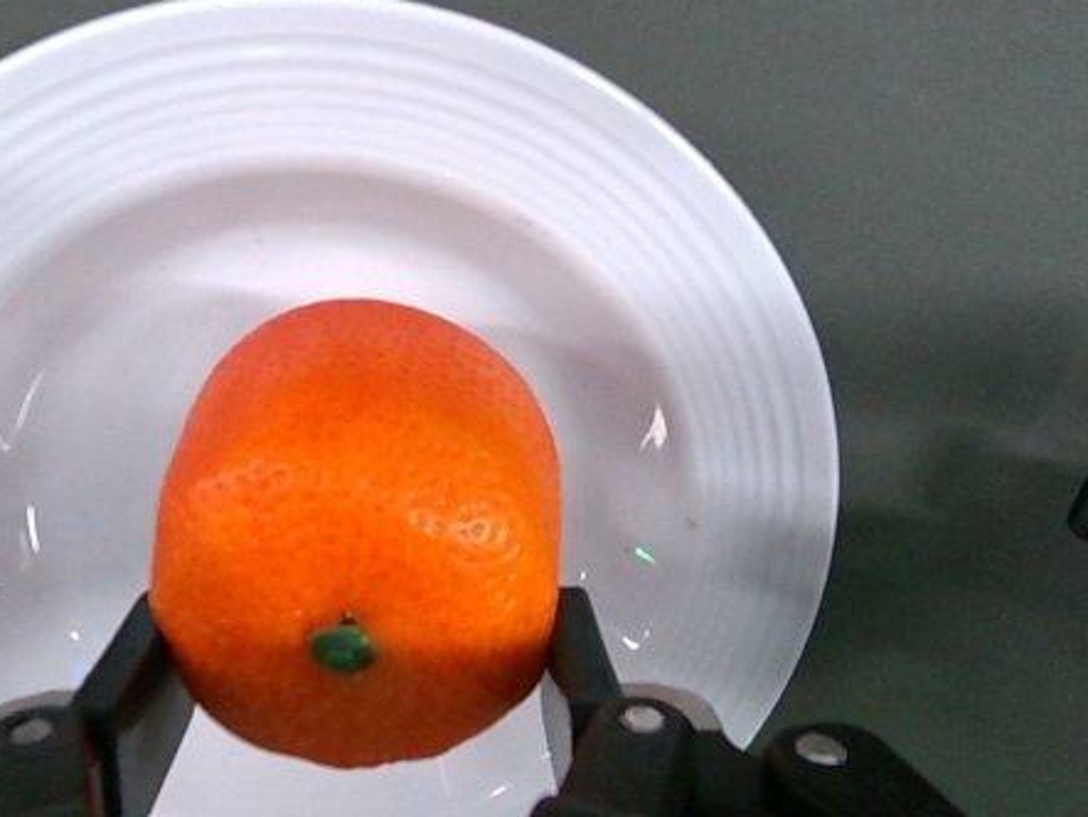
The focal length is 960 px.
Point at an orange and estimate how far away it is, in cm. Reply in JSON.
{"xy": [360, 527], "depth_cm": 12.9}
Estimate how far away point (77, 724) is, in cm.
11.5
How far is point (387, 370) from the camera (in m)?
0.145
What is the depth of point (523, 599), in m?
0.136
